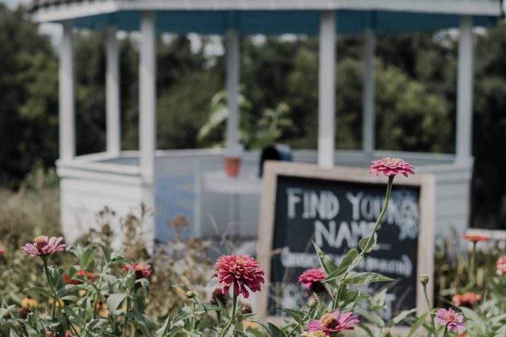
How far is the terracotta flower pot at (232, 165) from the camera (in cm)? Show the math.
Edge pixels: (232, 156), (232, 177)
Actual size ~ 23.8 cm
Apparent size = 177 - 156 = 21 px
Focal length ~ 1190 px
Distance from the camera = focal length * actual size / apparent size = 1190 * 23.8 / 21 = 1348.7 cm
